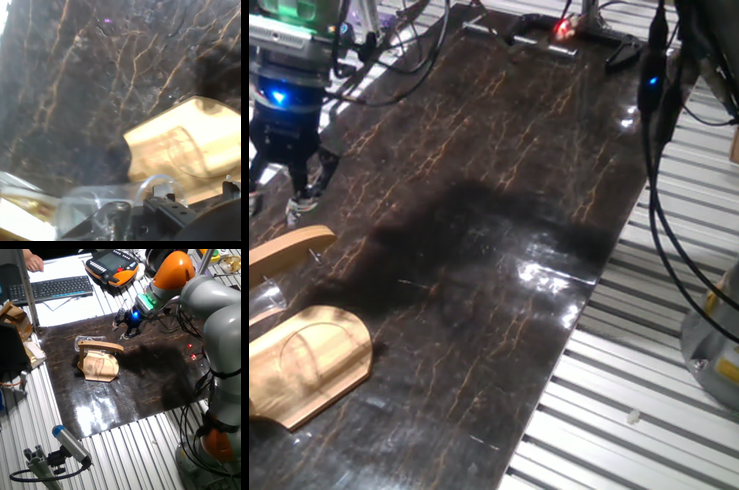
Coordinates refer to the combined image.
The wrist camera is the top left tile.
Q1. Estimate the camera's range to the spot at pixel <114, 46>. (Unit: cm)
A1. Approximately 37.0cm.

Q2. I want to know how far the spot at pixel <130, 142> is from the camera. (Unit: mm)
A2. 434mm.

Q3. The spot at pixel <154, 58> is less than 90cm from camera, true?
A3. yes

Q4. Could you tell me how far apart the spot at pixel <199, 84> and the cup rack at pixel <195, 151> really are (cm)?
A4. About 9.6cm.

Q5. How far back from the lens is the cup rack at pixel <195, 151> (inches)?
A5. Roughly 16.0in from the viewpoint.

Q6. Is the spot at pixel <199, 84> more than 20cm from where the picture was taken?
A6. yes

